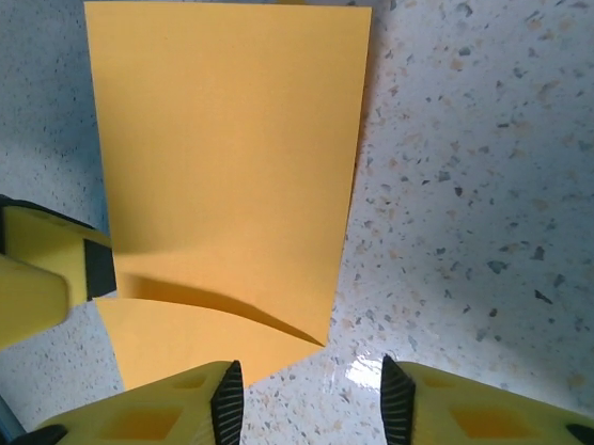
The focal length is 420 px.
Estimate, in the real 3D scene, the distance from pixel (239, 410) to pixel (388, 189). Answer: Approximately 2.8 in
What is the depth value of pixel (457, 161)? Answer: Approximately 4.2 in
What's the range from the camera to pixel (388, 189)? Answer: Approximately 4.8 in
